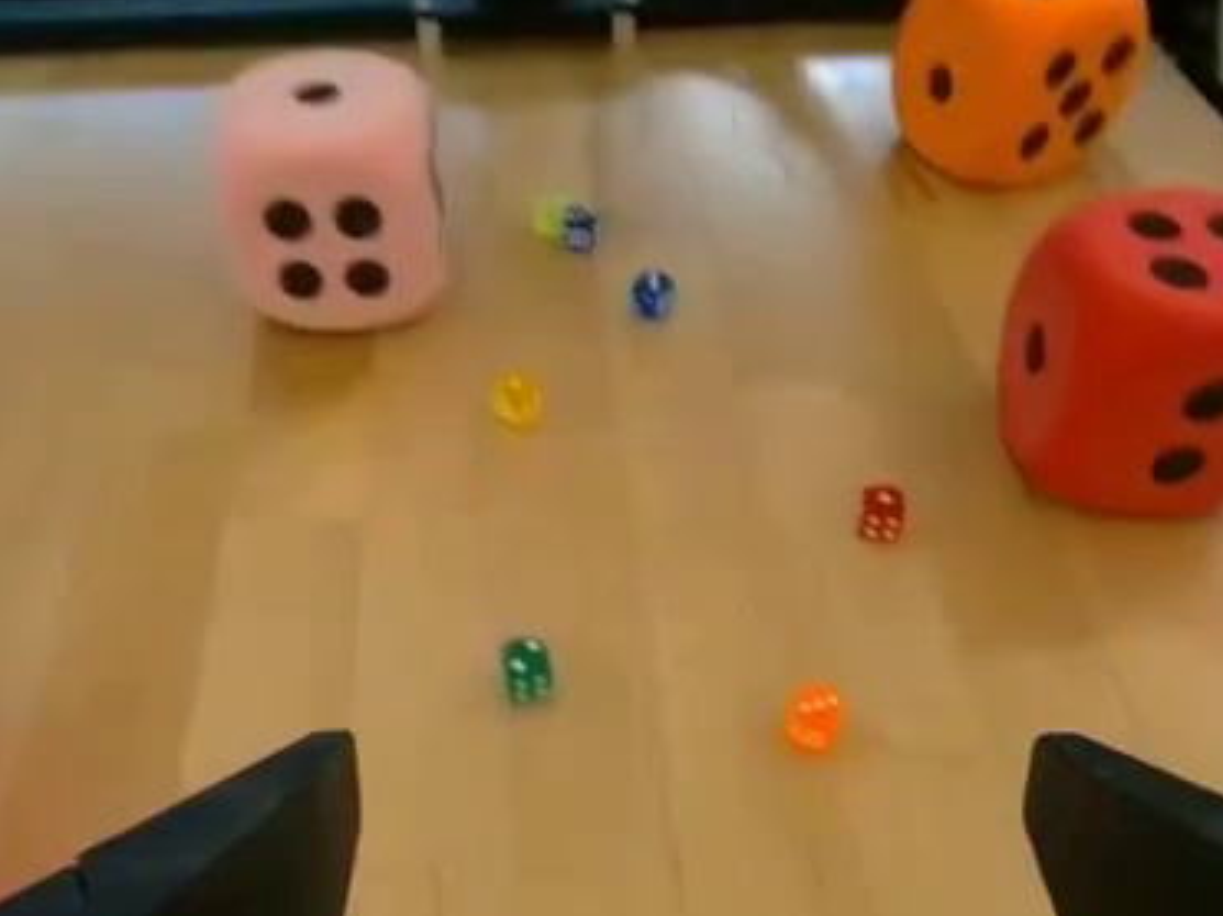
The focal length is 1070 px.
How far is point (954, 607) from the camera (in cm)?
36.5
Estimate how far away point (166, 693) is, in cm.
34.7
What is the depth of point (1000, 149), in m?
0.512
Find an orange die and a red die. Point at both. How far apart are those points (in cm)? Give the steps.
Orange die: pixel (1016, 67), depth: about 47.9 cm
Red die: pixel (1178, 314), depth: about 33.5 cm
Offset across the image: about 15.0 cm
Depth offset = 47.9 - 33.5 = 14.4 cm
Total distance = sqrt(offset across the image^2 + depth offset^2) = sqrt(15.0^2 + 14.4^2) = 20.8 cm
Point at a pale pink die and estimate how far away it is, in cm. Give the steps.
Pixel: (328, 110)
Opposite edges: (221, 197), (432, 183)
Size in the image = sqrt((432 - 221)^2 + (197 - 183)^2) = 211 px
Real size: about 7.9 cm
Depth = focal length * real size / size in the image = 1070 * 7.9 / 211 = 40.1 cm
